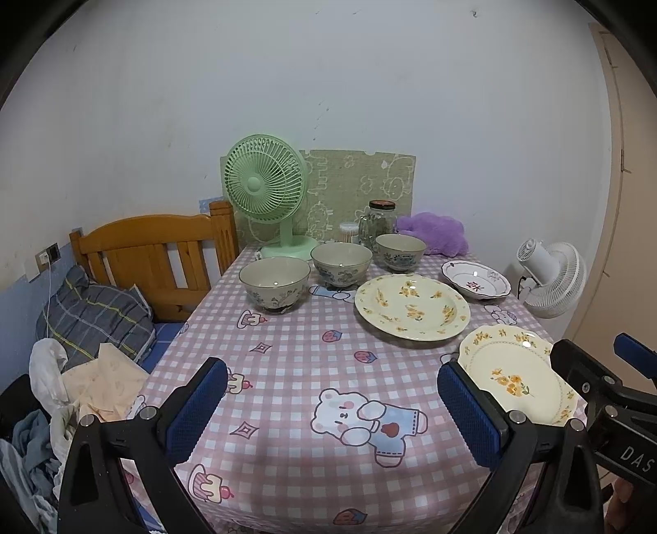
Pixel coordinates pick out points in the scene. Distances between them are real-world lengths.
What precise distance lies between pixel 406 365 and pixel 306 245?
45.4cm

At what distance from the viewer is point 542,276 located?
61.7 cm

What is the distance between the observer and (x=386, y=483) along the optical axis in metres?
0.19

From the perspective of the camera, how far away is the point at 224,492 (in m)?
0.17

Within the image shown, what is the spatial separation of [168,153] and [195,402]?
2.920ft

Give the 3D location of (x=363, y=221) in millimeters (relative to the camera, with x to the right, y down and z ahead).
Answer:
(89, -179, 668)

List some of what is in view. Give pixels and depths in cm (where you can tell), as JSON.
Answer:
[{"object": "green fan", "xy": [265, 192], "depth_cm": 51.0}, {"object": "pink checked cloth", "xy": [311, 357], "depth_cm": 35.4}, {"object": "purple cushion", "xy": [433, 231], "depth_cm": 67.1}, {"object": "deep yellow-flowered plate", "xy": [412, 306], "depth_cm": 45.7}, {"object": "glass jar", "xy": [378, 224]}]

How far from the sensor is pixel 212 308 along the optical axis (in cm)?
45.5

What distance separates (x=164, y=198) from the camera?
70.7 centimetres

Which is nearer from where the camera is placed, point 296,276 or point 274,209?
point 296,276

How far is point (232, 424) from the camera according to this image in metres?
0.25

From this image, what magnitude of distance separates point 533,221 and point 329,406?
98.0 cm

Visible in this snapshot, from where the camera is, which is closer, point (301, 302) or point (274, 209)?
point (301, 302)

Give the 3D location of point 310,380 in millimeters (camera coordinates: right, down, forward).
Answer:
(-27, 123, 316)

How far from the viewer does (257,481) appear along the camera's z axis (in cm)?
18.9

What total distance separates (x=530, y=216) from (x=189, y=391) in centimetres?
107.4

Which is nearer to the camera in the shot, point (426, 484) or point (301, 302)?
point (426, 484)

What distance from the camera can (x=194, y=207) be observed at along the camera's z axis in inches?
28.74
